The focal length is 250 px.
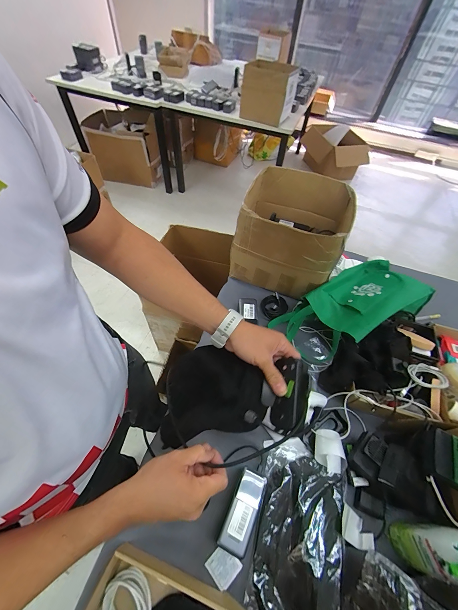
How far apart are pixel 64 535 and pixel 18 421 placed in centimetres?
14.7

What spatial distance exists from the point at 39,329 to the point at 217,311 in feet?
0.77

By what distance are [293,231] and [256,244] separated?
11.2 centimetres

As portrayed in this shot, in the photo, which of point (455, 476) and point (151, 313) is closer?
point (455, 476)

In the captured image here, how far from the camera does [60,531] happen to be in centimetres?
26.5

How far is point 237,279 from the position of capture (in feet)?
2.69

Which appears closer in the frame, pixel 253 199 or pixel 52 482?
pixel 52 482

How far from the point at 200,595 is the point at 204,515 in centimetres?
12.0

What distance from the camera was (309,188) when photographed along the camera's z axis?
0.77 metres

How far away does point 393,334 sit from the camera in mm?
608

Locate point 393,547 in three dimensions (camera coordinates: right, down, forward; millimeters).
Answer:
(311, 459, 470)

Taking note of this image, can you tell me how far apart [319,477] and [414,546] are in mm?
168

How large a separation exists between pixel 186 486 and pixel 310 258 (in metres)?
0.55

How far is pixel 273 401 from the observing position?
384 millimetres

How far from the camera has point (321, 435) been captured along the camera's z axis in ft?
1.74

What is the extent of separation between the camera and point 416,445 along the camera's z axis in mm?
470

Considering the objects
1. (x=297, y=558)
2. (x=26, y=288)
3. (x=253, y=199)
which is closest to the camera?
(x=26, y=288)

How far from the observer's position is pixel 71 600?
35.47 inches

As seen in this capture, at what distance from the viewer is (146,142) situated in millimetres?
2089

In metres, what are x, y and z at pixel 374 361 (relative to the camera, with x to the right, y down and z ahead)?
(0.344, 0.135, 0.588)

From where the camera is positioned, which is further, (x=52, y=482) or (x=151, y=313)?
(x=151, y=313)

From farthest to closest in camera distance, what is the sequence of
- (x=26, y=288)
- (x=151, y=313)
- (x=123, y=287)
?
(x=123, y=287)
(x=151, y=313)
(x=26, y=288)

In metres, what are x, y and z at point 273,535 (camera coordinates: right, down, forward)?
(0.083, 0.433, 0.464)
